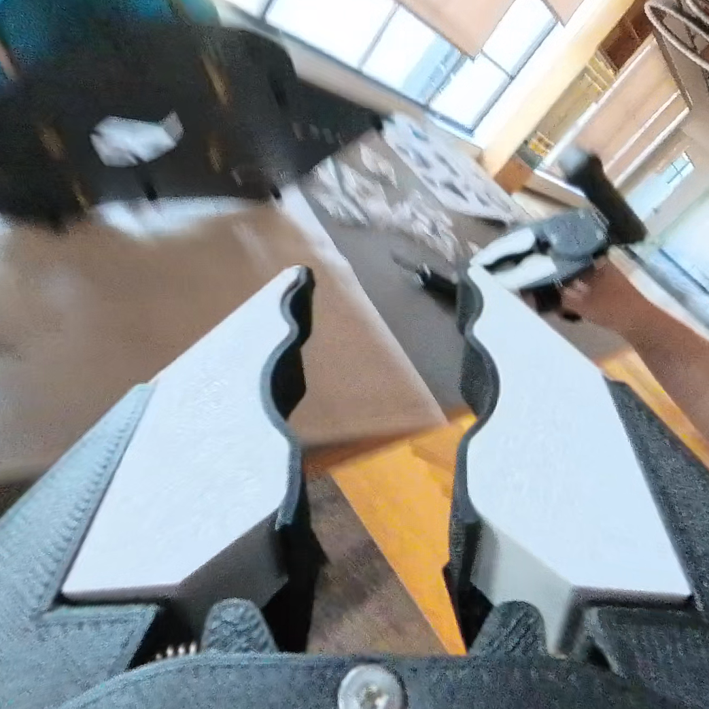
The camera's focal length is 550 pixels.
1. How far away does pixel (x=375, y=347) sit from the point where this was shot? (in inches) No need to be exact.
Roughly 16 inches.
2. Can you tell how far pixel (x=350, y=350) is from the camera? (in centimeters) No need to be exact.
Roughly 37 centimeters.
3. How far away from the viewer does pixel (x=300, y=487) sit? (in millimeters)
Roughly 78 millimeters.
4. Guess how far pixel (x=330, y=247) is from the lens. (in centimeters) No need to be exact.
Roughly 47 centimeters.
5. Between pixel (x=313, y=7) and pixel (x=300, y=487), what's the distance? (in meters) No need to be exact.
Roughly 5.05 meters.
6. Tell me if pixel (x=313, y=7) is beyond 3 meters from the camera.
Yep.
